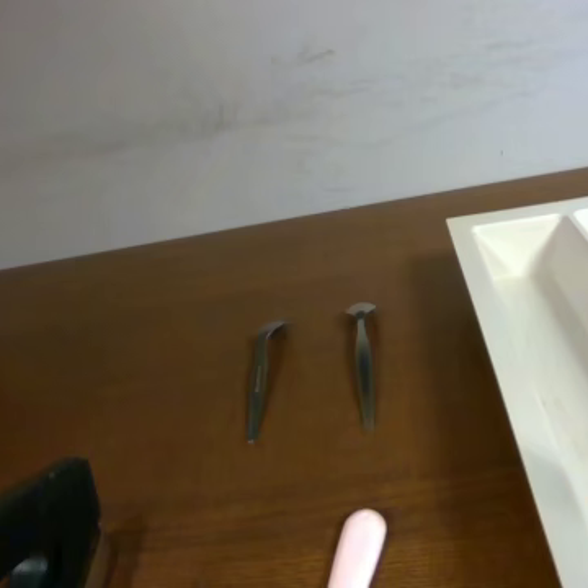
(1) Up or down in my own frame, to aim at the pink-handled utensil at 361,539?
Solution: down
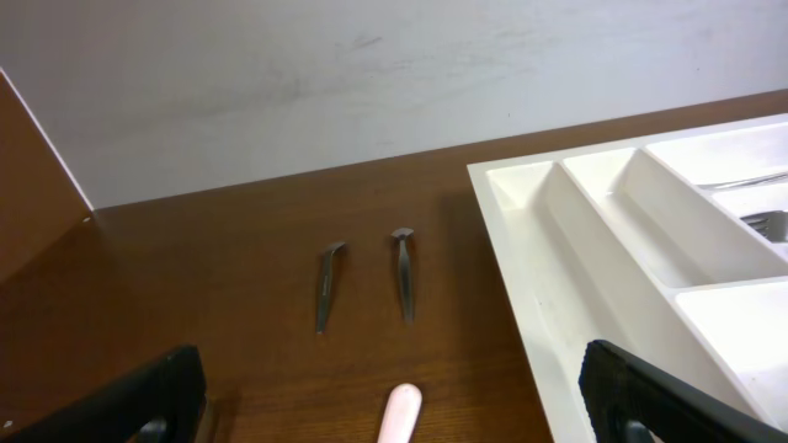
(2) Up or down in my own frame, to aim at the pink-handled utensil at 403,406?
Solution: down
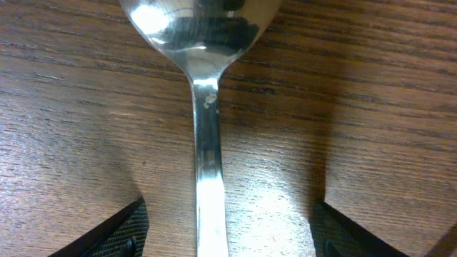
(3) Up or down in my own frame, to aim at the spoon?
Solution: up
